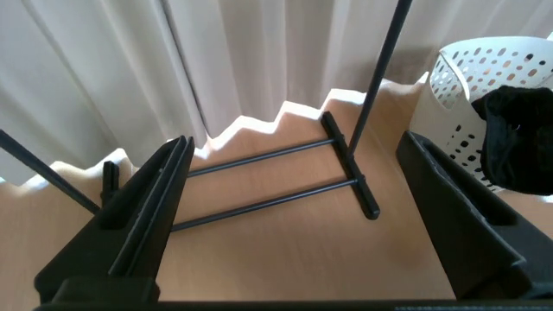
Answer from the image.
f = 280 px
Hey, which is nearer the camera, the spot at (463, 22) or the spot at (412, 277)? the spot at (412, 277)
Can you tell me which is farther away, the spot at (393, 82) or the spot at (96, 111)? the spot at (393, 82)
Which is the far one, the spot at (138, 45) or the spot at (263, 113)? the spot at (263, 113)
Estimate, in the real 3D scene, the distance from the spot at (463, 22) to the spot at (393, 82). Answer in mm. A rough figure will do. 276 millimeters
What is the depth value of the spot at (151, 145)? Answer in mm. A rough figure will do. 923 millimeters
